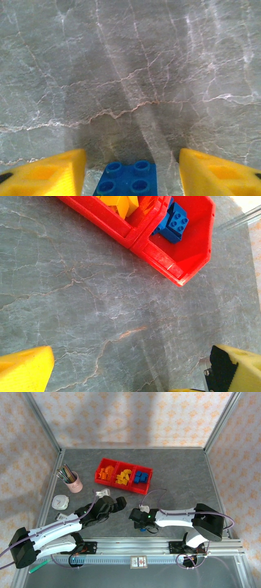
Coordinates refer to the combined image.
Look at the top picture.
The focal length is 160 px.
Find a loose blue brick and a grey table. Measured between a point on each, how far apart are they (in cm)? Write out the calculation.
Loose blue brick: at (128, 179), depth ≈ 8.5 cm
Grey table: at (135, 73), depth ≈ 8.8 cm
Gap in the image plane ≈ 5.7 cm
Depth gap = 8.8 - 8.5 = 0.3 cm
Total distance = sqrt(gap in the image plane^2 + depth gap^2) = sqrt(5.7^2 + 0.3^2) = 5.7 cm
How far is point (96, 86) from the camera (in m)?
0.092
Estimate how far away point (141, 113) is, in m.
0.091
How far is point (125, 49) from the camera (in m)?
0.087
